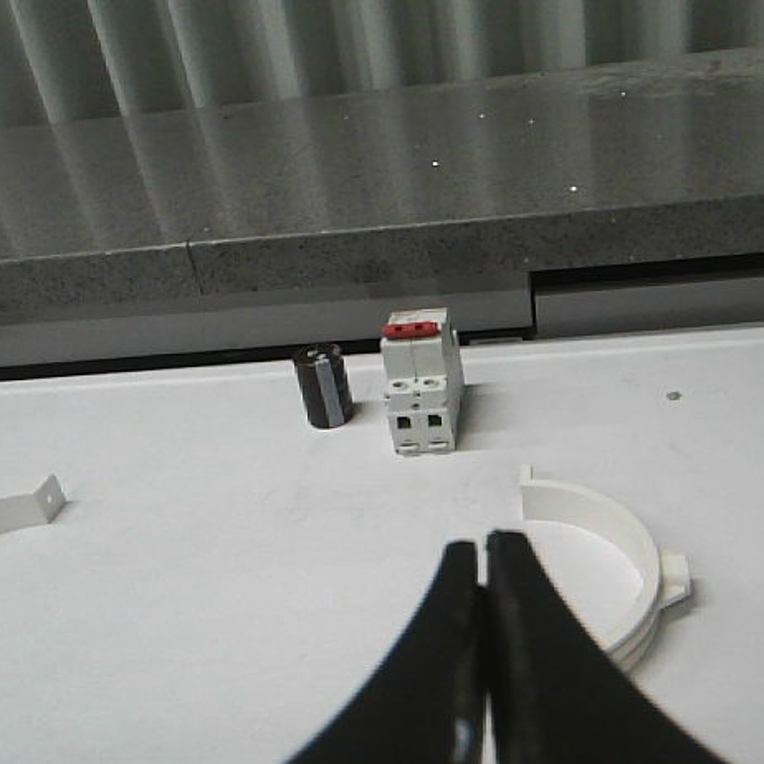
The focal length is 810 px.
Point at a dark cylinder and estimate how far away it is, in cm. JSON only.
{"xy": [319, 362], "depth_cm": 48.6}
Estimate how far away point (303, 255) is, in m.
0.549
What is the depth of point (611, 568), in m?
0.370
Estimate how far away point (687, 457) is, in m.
0.436
